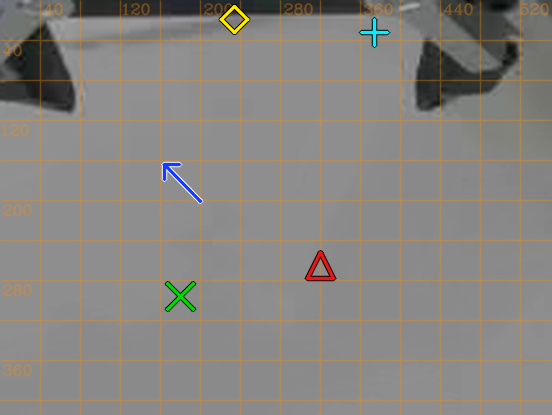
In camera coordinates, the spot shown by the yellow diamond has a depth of 71.6 cm.
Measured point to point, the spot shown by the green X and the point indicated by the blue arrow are 10.6 cm apart.
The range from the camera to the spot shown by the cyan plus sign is 72.5 cm.
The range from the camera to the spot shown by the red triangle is 67.7 cm.
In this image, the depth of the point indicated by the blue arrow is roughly 68.4 cm.
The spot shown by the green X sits 66.2 cm from the camera.
